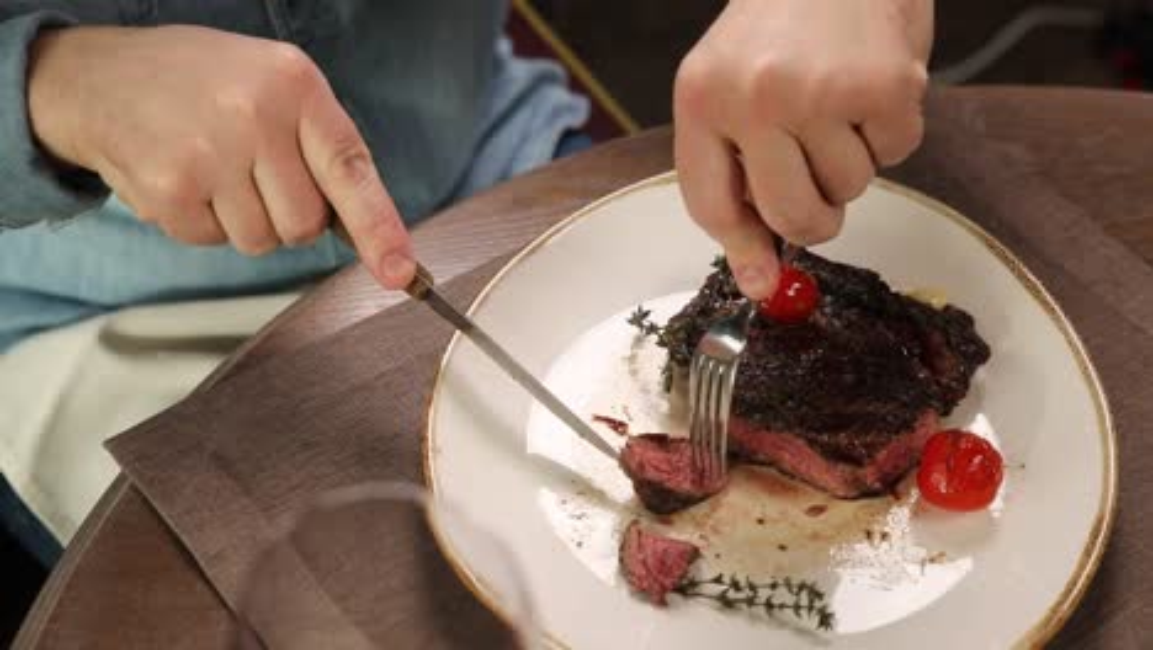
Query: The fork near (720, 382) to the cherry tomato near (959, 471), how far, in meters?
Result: 0.104m
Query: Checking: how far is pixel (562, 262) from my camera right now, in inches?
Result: 34.4in
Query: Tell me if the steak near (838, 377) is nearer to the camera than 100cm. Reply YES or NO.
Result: YES
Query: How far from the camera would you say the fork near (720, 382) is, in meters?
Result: 0.796m
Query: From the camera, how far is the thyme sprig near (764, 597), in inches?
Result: 29.9in
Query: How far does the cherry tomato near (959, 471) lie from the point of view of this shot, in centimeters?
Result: 77.1cm
